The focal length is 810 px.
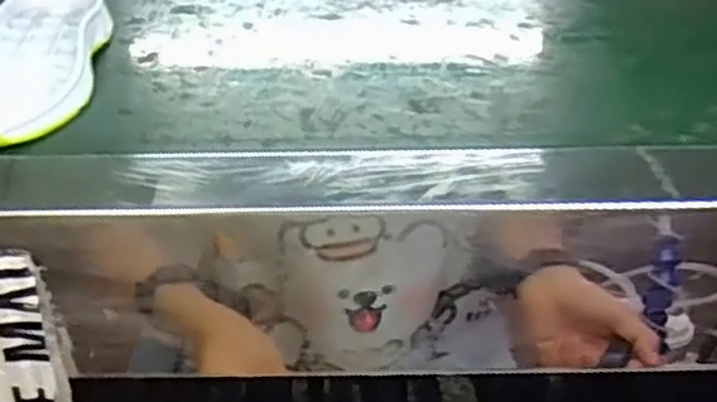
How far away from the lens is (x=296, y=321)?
712 mm

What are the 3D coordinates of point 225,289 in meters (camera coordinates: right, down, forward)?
(-0.119, 0.079, 0.714)

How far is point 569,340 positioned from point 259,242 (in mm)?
274

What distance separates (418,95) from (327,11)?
122 mm

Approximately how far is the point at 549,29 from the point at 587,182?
179mm

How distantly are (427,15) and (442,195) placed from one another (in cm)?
20.5

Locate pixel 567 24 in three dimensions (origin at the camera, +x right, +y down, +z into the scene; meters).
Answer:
(0.117, -0.098, 0.475)

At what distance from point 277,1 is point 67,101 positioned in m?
0.171

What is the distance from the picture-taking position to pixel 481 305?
0.766m

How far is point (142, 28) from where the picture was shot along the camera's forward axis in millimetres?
467

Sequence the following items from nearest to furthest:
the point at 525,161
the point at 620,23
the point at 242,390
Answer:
the point at 525,161 < the point at 620,23 < the point at 242,390

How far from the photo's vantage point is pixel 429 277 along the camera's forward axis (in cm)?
69.3

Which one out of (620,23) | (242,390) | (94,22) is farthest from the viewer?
(242,390)

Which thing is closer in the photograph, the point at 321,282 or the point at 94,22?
the point at 94,22

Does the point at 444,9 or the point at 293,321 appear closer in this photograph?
the point at 444,9

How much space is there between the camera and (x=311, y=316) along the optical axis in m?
0.709

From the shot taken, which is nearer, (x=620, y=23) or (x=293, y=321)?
(x=620, y=23)

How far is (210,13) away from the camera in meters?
0.486

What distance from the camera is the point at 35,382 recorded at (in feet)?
1.043

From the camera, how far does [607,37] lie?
1.512 feet

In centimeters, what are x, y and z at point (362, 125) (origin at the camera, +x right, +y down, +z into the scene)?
(0.2, -3.3, 36.9)

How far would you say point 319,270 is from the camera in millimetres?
708

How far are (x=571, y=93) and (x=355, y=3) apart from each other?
16.1cm
